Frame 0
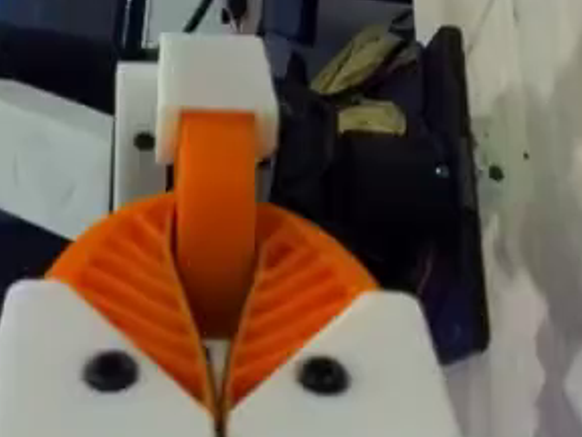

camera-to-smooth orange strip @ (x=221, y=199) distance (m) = 0.176
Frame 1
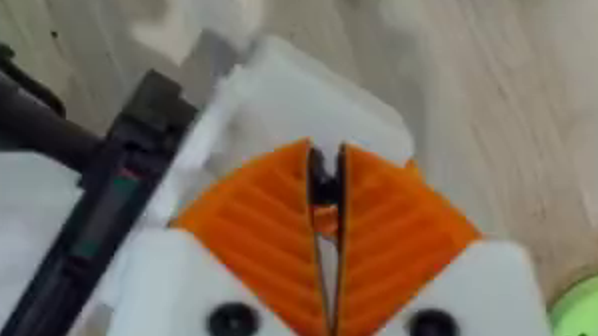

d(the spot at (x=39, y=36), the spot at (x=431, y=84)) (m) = 0.210
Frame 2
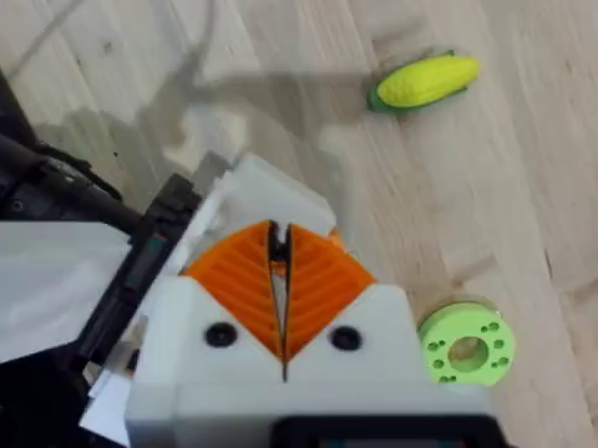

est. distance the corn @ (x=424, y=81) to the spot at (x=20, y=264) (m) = 0.308
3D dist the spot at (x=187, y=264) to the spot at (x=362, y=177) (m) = 0.233
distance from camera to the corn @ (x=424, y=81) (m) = 0.357
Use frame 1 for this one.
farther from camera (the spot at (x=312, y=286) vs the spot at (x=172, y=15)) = spot at (x=172, y=15)
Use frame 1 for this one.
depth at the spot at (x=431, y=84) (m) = 0.396
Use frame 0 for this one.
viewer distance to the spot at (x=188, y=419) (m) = 0.132
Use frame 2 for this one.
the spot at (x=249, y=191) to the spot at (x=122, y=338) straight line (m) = 0.096
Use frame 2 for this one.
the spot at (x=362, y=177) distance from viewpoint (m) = 0.403
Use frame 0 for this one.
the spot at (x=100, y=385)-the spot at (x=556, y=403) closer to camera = spot at (x=100, y=385)
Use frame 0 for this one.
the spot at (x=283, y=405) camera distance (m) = 0.137
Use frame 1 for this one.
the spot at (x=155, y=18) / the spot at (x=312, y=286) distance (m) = 0.275
